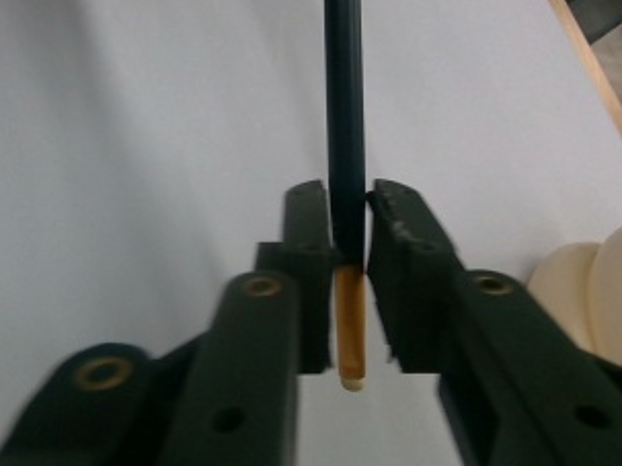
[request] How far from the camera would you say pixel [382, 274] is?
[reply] Pixel [382, 274] sits about 8.9 cm away.
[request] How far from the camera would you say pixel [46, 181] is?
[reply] Pixel [46, 181] sits about 13.1 cm away.
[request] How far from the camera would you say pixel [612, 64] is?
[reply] Pixel [612, 64] sits about 226.9 cm away.
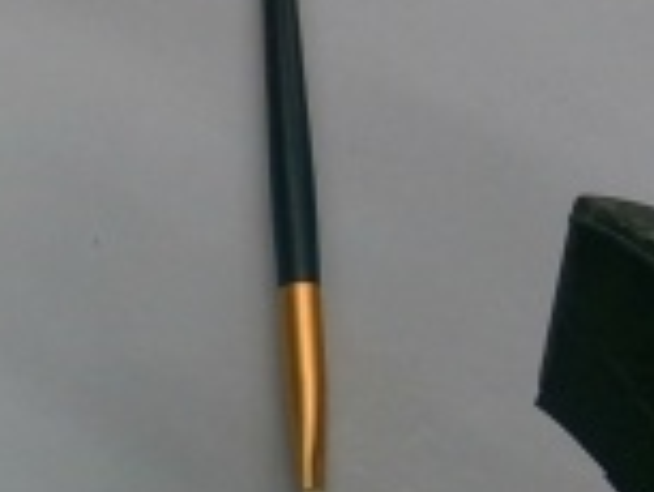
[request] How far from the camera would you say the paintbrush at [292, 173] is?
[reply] The paintbrush at [292, 173] sits about 17.8 cm away.
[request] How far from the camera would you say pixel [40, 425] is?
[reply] Pixel [40, 425] sits about 15.2 cm away.
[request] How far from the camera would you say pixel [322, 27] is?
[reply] Pixel [322, 27] sits about 19.3 cm away.
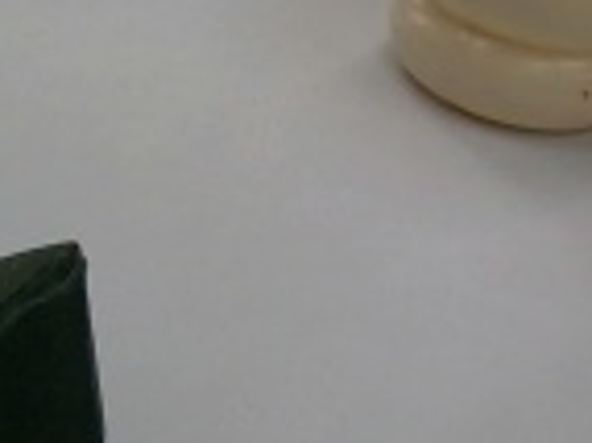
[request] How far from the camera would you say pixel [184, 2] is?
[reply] Pixel [184, 2] sits about 37.3 cm away.
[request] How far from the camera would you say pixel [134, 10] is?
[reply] Pixel [134, 10] sits about 36.1 cm away.
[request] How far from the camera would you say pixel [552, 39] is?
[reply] Pixel [552, 39] sits about 29.5 cm away.
